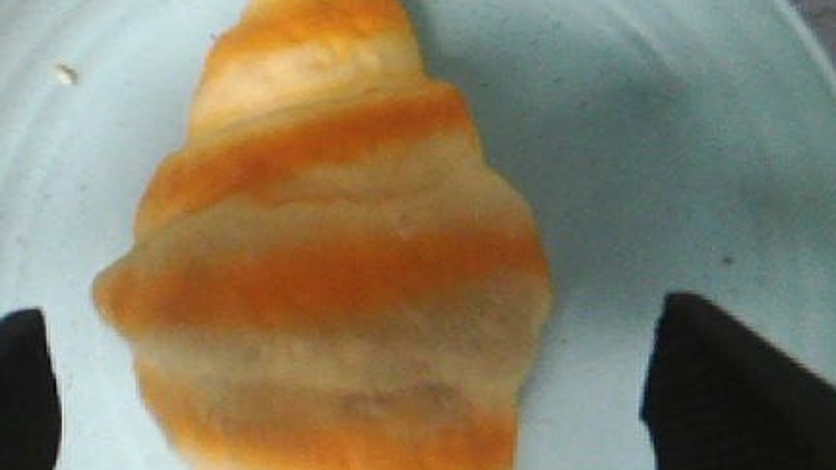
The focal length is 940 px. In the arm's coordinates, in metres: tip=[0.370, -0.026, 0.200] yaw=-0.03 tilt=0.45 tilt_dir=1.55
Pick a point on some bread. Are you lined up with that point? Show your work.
Bread: pixel (328, 291)
Going straight down, the gripper lands at: (369, 327)
Offset right in the picture: about -0.007 m
Offset up in the picture: about 0.006 m
Picture right, in the arm's axes = (cos(yaw), sin(yaw)) = (cos(-0.03), sin(-0.03)) = (1.000, -0.030)
Picture up, in the arm's axes = (-sin(yaw), cos(yaw)) = (0.030, 1.000)
Move = offset right * picture right + offset up * picture up = -0.007 * (1.000, -0.030) + 0.006 * (0.030, 1.000) = (-0.007, 0.006) m
Target = tip + move = (0.370, -0.026) + (-0.007, 0.006) = (0.363, -0.020) m
Distance to move = sqrt((-0.007)^2 + 0.006^2) = 0.009 m
Lined up (within 0.02 m)? 0.009 < 0.02, so yes
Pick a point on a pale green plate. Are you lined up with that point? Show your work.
Pale green plate: pixel (666, 37)
Going straight down, the gripper lands at: (369, 327)
Offset right in the picture: about 0.066 m
Offset up in the picture: about 0.054 m
Picture right, in the arm's axes = (cos(yaw), sin(yaw)) = (cos(-0.03), sin(-0.03)) = (1.000, -0.030)
Picture up, in the arm's axes = (-sin(yaw), cos(yaw)) = (0.030, 1.000)
Move = offset right * picture right + offset up * picture up = 0.066 * (1.000, -0.030) + 0.054 * (0.030, 1.000) = (0.068, 0.052) m
Target = tip + move = (0.370, -0.026) + (0.068, 0.052) = (0.438, 0.026) m
Distance to move = sqrt(0.068^2 + 0.052^2) = 0.086 m
Lined up (within 0.02 m)? 0.086 >= 0.02, so no
